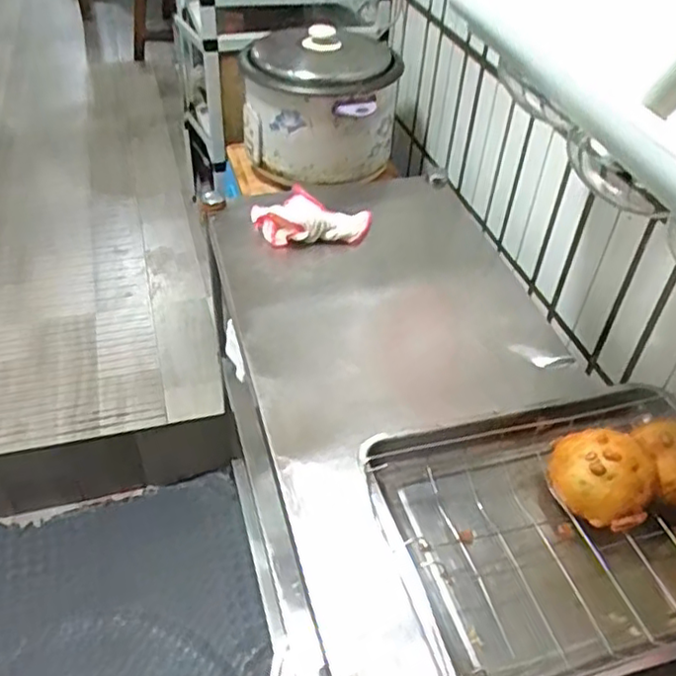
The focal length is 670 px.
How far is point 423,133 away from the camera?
4.719 ft

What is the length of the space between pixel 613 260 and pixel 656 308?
0.349ft

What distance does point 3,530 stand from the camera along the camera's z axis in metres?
1.44

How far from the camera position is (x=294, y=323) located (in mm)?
964

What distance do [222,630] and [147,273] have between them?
96.3cm

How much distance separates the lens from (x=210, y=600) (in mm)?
1391

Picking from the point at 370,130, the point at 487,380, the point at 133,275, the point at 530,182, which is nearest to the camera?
the point at 487,380

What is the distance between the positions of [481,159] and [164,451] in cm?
91.3

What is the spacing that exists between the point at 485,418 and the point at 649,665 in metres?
0.28

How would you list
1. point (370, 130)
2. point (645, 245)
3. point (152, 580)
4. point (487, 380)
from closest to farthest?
point (645, 245)
point (487, 380)
point (370, 130)
point (152, 580)

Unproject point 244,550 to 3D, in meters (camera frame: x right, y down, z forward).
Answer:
(-0.207, 0.473, 1.484)

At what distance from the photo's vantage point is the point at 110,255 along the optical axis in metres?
1.87

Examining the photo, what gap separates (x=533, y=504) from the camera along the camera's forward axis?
73.5 centimetres

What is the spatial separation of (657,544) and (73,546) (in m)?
1.22

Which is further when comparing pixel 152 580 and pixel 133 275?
pixel 133 275

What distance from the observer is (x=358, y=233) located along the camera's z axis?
1.07 m

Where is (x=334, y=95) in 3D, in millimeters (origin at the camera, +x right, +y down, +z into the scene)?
(-6, -435, 1197)

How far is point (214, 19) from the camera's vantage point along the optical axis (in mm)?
1429

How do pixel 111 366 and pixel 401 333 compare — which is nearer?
pixel 401 333

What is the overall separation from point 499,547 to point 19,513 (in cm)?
118.1

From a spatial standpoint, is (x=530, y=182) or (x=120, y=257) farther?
(x=120, y=257)

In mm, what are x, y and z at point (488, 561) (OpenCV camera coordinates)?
(150, 222, 664)

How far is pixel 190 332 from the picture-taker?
162.7cm
